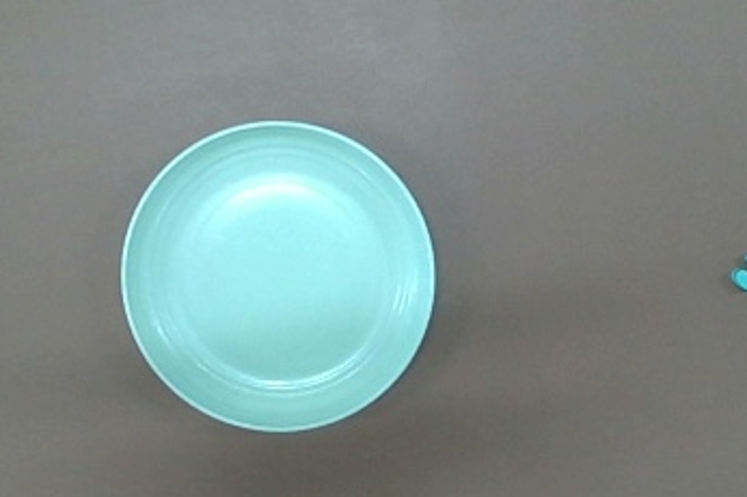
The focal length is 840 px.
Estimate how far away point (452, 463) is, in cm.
57.0
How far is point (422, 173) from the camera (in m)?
0.544
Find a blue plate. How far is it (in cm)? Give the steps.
Location: (277, 260)
Edge pixels: (121, 276), (432, 276)
Apparent size = 432 − 121 = 311 px
True size ≈ 19.7 cm
Depth = focal length × true size ÷ apparent size = 840 × 19.7 ÷ 311 = 53.2 cm
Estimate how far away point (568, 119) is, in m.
0.538
